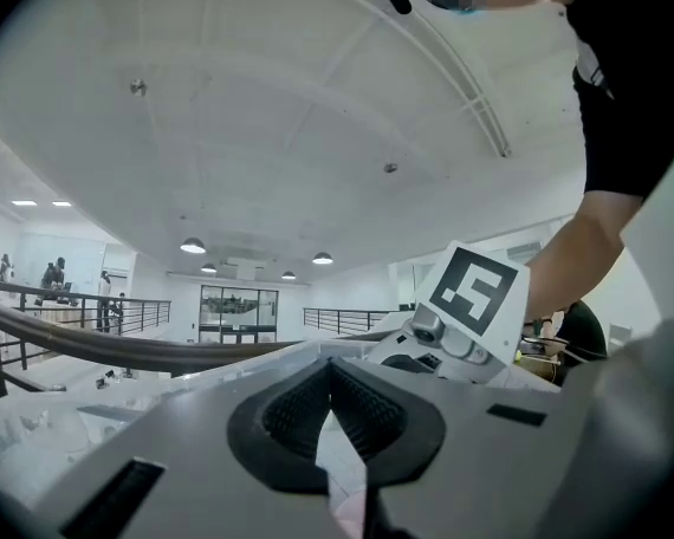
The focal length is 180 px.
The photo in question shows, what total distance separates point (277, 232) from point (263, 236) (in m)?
0.59

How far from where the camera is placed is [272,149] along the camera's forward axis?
8.322 feet

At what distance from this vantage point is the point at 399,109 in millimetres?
1883

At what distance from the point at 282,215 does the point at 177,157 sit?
276.6cm

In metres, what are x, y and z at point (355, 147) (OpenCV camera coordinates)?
(0.331, -2.030, 2.613)

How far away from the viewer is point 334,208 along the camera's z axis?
4.40 meters

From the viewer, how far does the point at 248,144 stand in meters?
2.35

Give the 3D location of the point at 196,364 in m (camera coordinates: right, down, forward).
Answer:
(-0.354, 0.249, 0.349)

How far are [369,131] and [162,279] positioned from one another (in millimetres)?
7687

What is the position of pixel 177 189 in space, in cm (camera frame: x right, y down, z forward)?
(-348.6, -177.2, 287.4)

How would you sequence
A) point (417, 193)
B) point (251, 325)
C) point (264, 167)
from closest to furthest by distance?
point (264, 167) < point (417, 193) < point (251, 325)

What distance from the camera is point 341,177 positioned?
3.37 m

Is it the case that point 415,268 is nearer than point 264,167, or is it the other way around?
point 264,167

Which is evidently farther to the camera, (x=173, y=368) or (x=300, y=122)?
(x=300, y=122)

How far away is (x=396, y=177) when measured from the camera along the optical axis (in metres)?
3.36

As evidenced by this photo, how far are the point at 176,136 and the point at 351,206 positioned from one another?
3.89m

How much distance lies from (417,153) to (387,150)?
52.8 cm

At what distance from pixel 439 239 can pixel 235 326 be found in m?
7.48

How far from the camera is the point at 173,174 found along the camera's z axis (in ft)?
8.01

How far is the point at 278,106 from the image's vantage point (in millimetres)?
1807

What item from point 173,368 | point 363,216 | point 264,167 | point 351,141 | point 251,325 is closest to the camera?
point 173,368

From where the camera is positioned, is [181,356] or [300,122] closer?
[181,356]

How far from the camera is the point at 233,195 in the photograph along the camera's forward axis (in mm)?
3532
